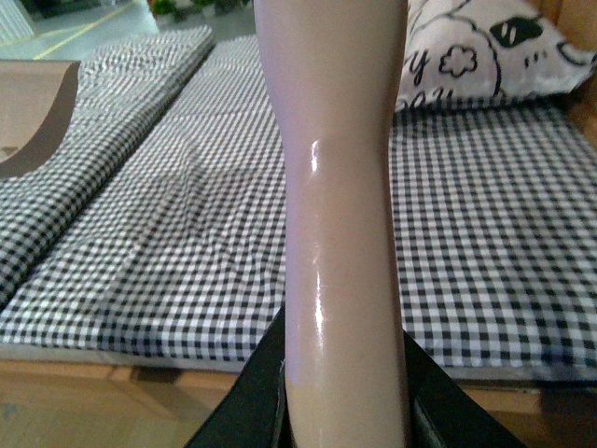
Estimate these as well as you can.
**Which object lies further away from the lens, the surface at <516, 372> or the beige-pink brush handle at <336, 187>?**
the surface at <516, 372>

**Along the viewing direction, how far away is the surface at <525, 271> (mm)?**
485 mm

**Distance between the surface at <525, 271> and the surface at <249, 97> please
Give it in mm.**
851 mm

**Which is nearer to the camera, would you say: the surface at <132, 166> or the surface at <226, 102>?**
the surface at <132, 166>

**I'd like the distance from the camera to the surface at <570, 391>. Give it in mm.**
451 mm

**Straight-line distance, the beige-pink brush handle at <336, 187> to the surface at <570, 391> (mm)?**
537 mm

